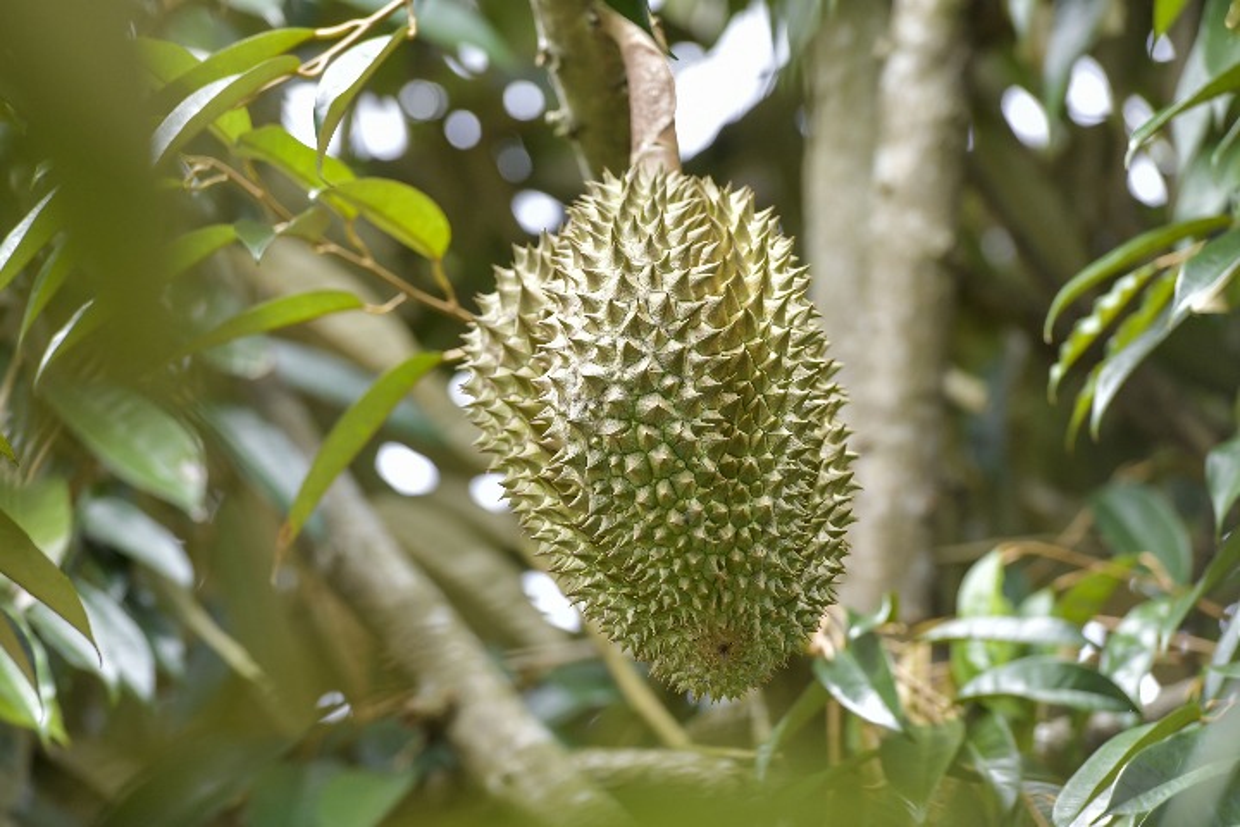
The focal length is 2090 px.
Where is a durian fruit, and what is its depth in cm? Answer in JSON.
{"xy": [672, 428], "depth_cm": 94.8}
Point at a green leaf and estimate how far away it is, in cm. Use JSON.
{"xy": [353, 436], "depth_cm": 109.0}
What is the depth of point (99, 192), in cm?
55.9
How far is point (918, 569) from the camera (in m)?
1.387
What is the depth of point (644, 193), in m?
0.997
